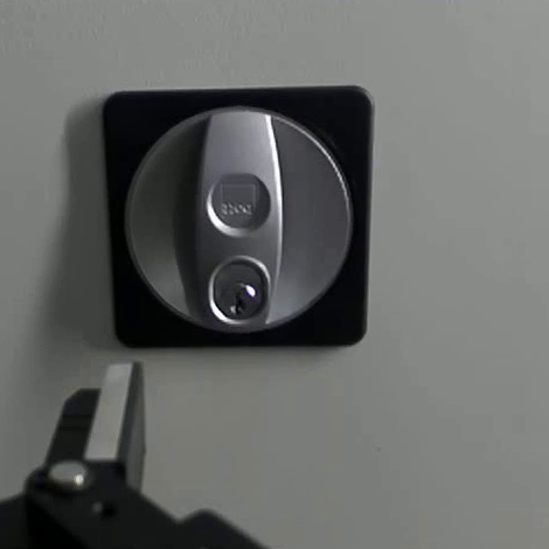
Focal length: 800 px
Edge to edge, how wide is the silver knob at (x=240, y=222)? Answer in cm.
Around 7.8 centimetres across.
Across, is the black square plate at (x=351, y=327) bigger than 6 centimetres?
Yes.
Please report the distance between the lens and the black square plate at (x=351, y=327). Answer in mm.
Approximately 291 millimetres.
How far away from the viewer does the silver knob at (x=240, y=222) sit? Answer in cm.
27.3 centimetres.
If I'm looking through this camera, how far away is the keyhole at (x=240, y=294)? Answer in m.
Its depth is about 0.276 metres.
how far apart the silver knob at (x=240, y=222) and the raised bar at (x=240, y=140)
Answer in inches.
approx 1.1 inches
